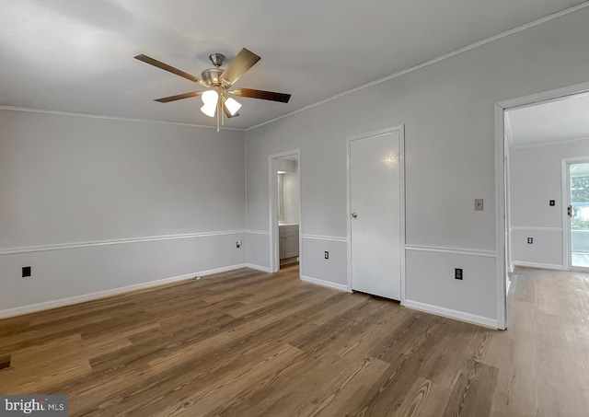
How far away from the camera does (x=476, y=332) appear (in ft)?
7.96

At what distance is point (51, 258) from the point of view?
11.3ft

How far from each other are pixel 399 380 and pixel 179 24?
10.2ft

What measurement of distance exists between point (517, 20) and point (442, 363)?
283cm

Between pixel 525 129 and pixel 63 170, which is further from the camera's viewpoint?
pixel 525 129

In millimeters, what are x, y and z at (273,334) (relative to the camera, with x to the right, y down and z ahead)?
(-197, 1200, 2496)

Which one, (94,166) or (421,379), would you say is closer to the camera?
(421,379)

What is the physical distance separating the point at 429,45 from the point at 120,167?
4280 millimetres

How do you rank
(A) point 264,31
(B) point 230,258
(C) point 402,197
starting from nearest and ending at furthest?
(A) point 264,31 < (C) point 402,197 < (B) point 230,258

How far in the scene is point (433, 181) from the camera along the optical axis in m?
2.85

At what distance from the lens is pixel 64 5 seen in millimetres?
1793

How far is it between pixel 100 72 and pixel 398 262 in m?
3.85

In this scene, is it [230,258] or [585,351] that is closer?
[585,351]

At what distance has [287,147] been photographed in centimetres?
439

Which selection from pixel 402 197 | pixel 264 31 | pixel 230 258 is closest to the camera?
pixel 264 31

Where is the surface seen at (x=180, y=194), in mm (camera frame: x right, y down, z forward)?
(-1949, -237, 4496)

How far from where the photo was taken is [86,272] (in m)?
3.67

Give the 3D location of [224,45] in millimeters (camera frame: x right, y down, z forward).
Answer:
(-631, -1460, 2350)

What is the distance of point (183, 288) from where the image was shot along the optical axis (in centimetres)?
398

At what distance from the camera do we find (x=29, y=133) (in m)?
3.38

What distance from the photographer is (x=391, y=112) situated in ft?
10.3

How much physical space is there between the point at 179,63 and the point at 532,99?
10.7 feet

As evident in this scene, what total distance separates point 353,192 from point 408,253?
104cm
